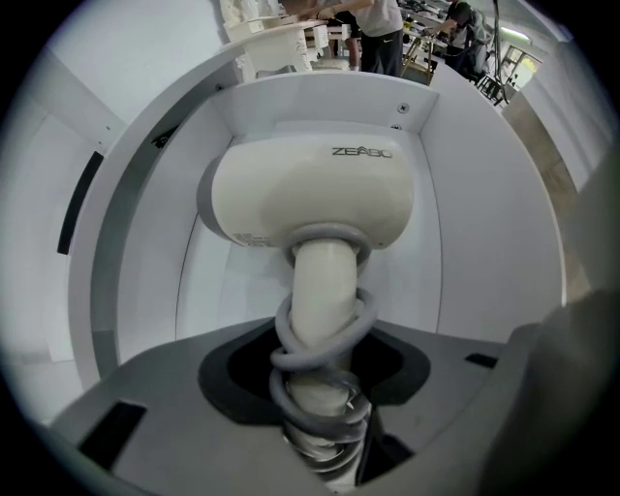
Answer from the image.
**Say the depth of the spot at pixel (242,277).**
approximately 12.7 cm

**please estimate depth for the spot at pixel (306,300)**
approximately 7.4 cm

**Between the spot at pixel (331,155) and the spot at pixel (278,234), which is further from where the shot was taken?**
the spot at pixel (278,234)

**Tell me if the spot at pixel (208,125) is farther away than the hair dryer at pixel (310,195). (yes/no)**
yes

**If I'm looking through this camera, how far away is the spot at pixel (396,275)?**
approximately 11.0 cm

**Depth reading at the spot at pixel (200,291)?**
approximately 14.1 cm

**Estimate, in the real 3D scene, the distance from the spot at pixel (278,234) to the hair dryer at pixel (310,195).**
approximately 3.2 cm

